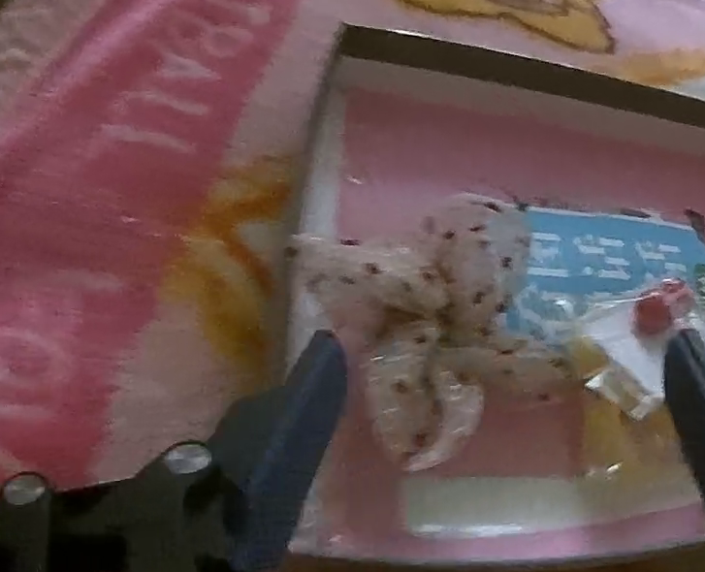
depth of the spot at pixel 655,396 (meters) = 0.191
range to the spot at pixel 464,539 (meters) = 0.183
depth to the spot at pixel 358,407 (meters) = 0.205
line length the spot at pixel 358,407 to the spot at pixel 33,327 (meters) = 0.126
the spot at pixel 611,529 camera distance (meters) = 0.187
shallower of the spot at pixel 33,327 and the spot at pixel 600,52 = spot at pixel 33,327
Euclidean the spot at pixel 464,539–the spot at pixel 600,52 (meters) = 0.316
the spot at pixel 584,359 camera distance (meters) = 0.206
